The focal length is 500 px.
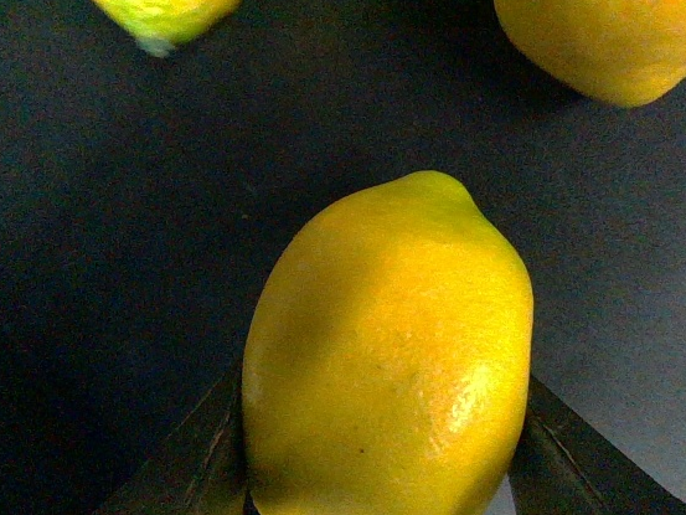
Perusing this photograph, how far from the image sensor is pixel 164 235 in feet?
0.613

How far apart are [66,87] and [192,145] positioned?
0.223 ft

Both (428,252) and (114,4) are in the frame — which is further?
(114,4)

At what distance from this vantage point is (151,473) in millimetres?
67

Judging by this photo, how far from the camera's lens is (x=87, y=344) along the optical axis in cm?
20.2

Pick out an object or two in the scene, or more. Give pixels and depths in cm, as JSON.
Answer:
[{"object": "lemon", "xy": [390, 360], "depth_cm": 7.0}]

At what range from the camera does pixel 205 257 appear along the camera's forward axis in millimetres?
180

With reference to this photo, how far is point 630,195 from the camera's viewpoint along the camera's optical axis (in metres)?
0.137

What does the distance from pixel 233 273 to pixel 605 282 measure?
0.390 feet

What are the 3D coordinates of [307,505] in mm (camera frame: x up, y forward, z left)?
(-38, 75, 6)

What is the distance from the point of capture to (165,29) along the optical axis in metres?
0.151

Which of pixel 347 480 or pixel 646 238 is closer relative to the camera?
pixel 347 480

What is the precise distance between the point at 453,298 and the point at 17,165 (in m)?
0.214

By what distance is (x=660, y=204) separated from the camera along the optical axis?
135mm

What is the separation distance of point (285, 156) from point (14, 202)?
0.133 m

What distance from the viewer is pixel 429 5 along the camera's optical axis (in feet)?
0.499

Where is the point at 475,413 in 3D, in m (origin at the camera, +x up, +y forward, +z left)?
(-0.022, 0.070, -0.019)
